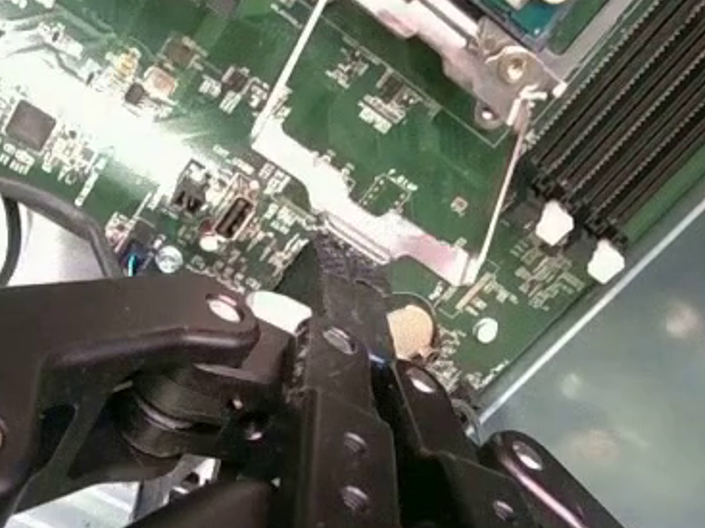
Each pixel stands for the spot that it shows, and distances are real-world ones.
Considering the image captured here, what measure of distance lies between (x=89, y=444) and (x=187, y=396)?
0.049 feet

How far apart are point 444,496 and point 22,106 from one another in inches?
6.32

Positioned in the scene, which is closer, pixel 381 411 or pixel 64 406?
pixel 64 406

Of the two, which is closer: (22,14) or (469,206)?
(22,14)

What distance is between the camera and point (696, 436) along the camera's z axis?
0.197m

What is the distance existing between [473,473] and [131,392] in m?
0.048

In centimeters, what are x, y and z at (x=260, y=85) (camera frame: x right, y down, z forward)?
(-2.5, -4.7, 20.5)

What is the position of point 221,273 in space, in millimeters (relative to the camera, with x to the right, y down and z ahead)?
(-39, 3, 228)

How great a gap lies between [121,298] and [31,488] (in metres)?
0.028

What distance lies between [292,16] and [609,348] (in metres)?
0.127

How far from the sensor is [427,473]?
0.102 metres

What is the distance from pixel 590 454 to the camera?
208 millimetres

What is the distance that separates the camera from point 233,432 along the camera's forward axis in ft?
0.367

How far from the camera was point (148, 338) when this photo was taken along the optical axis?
0.097 metres

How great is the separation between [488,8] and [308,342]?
0.116 metres

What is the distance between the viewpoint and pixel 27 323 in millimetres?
85

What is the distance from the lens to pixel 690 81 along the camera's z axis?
214mm

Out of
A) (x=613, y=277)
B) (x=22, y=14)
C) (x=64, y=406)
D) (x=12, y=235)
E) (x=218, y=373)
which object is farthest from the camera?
(x=613, y=277)

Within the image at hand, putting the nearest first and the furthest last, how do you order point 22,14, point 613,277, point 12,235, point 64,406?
point 64,406, point 22,14, point 12,235, point 613,277

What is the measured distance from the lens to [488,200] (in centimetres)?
22.6

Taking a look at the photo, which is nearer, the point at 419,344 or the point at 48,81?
the point at 48,81

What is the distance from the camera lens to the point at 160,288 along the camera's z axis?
11.0cm

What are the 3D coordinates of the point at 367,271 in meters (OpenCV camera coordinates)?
(0.003, 0.002, 0.163)
